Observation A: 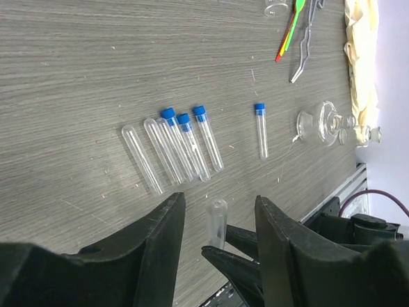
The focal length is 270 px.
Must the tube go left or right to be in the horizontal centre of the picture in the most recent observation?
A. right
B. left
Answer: A
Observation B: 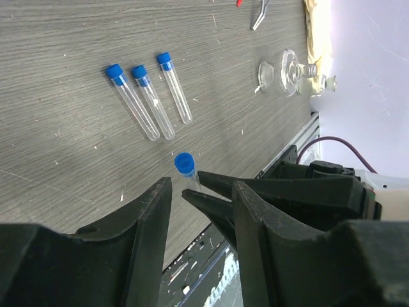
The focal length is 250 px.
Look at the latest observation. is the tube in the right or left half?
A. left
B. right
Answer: A
